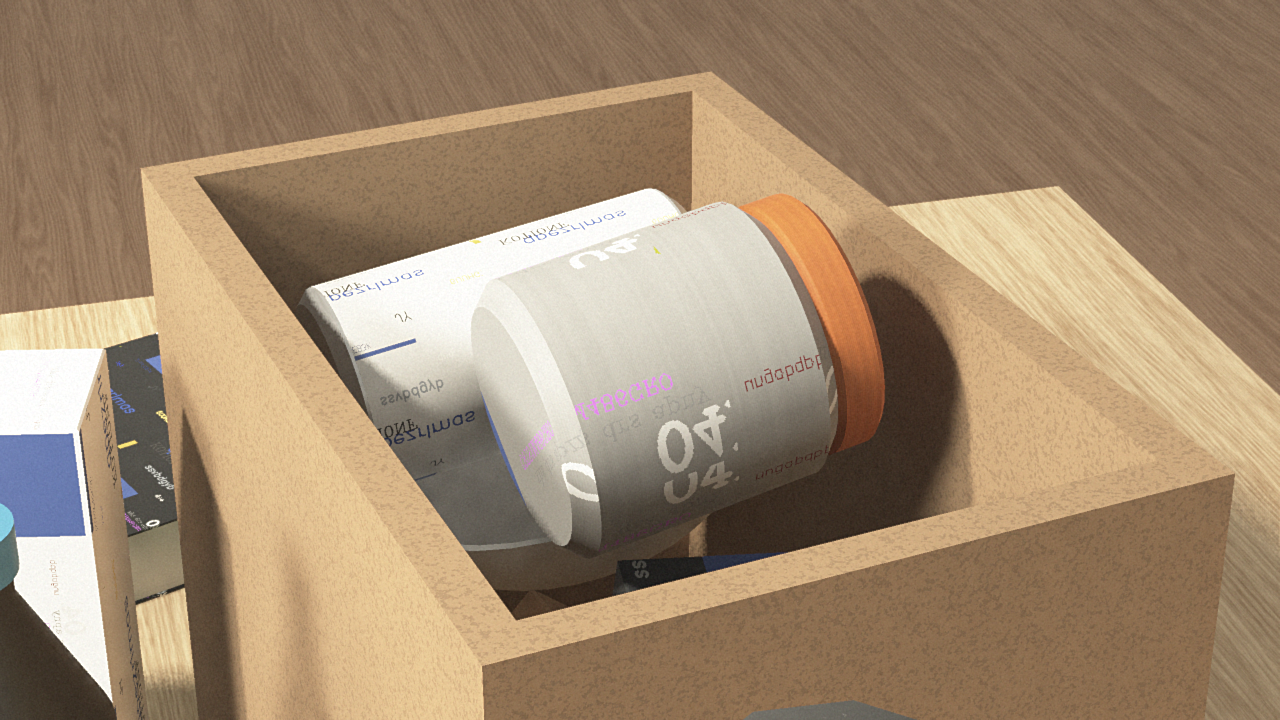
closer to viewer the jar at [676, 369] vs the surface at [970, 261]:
the jar at [676, 369]
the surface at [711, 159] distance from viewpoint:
84.2 cm
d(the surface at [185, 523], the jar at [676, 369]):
24.2 cm
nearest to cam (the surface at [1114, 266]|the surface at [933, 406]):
the surface at [933, 406]
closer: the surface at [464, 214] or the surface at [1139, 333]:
the surface at [464, 214]
